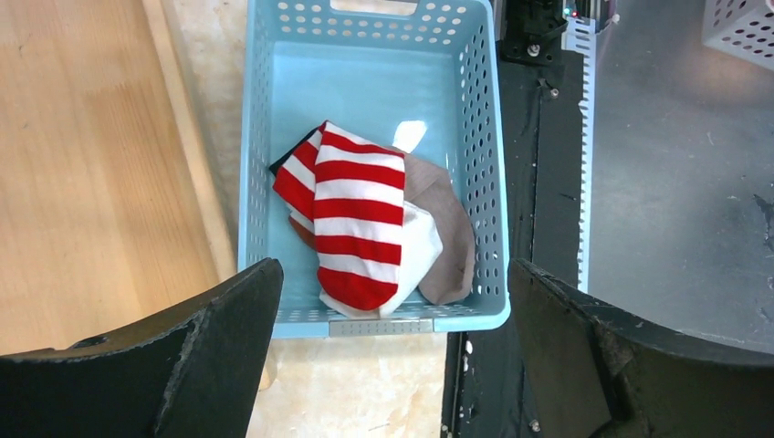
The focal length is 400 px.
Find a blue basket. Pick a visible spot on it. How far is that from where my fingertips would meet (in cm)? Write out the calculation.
Where the fingertips would meet: pixel (393, 270), depth ~ 14.9 cm
Blue basket: pixel (385, 73), depth ~ 41.3 cm
Forward = object depth - fingertip depth = 41.3 - 14.9 = 26.4 cm
Right of the fingertips ~ -0.8 cm
Down from the fingertips ~ -17.2 cm
Total distance = sqrt(forward**2 + right**2 + down**2) = sqrt(26.4**2 + (-0.8)**2 + (-17.2)**2) = 31.5 cm
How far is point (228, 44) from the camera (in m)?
0.393
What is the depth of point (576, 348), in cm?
9.4
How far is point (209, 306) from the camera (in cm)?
9.6
